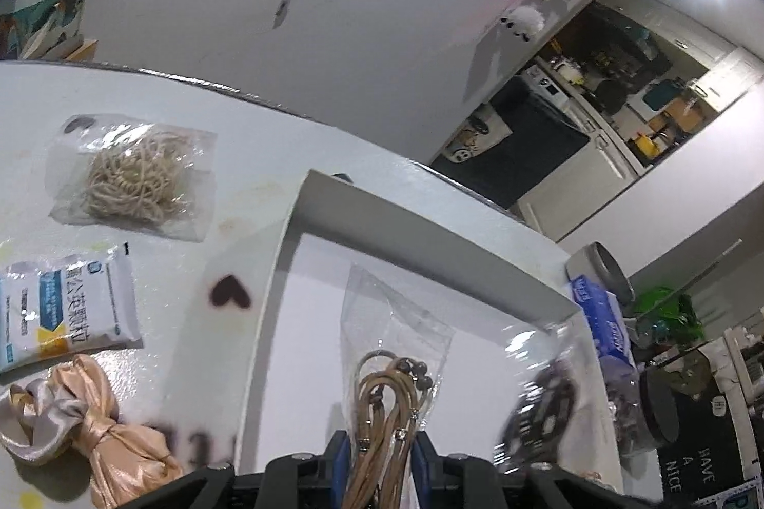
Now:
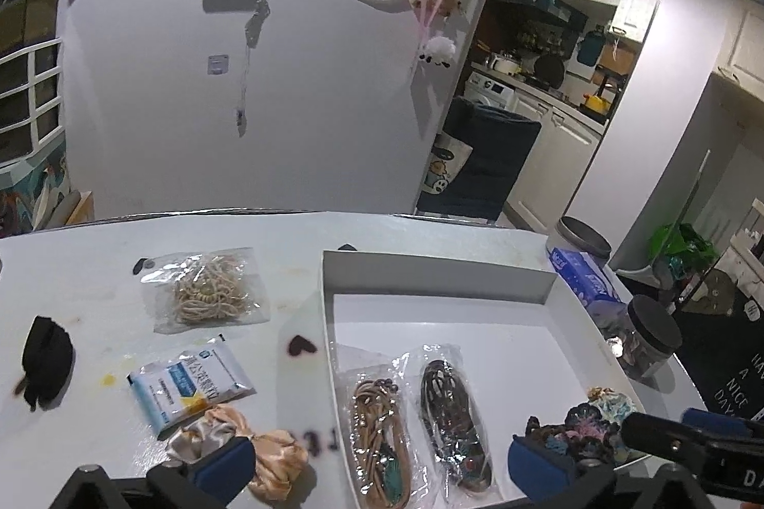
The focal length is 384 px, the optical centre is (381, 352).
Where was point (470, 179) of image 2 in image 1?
[494, 162]
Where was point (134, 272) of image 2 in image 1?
[65, 131]
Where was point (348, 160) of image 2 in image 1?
[377, 93]
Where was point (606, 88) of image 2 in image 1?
[660, 136]
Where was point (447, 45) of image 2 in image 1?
[535, 20]
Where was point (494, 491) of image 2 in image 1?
out of view
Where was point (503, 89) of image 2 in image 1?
[558, 93]
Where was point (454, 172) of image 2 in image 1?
[482, 148]
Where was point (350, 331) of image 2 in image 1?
[305, 291]
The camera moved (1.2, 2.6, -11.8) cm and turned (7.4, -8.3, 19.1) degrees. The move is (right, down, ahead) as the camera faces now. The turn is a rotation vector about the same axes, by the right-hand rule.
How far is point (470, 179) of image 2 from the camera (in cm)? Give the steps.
In image 1: (494, 162)
Lens distortion: too large to triangulate
Estimated depth ~ 124.8 cm
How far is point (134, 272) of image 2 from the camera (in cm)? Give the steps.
In image 1: (65, 131)
Lens distortion: too large to triangulate
Estimated depth ~ 36.8 cm
